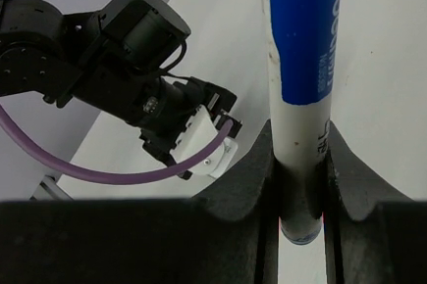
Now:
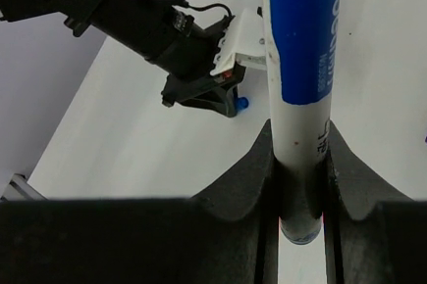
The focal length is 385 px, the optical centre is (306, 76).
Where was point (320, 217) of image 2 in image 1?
on the gripper
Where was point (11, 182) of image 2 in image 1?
[41, 183]
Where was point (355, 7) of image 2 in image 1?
[377, 27]
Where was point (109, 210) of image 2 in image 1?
on the gripper
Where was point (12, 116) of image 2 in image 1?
[46, 120]
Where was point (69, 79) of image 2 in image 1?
hidden
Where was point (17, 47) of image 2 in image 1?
hidden
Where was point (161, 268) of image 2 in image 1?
on the gripper
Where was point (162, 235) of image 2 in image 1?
on the gripper
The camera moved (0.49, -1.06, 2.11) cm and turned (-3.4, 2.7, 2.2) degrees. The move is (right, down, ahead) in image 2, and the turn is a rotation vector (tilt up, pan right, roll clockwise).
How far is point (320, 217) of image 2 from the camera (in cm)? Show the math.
Match in image 1: it moves with the camera, so can't triangulate
Estimated depth ≈ 11.9 cm
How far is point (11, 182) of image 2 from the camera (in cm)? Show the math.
Match in image 1: (41, 183)
Lens distortion: too large to triangulate
Estimated depth ≈ 70.1 cm
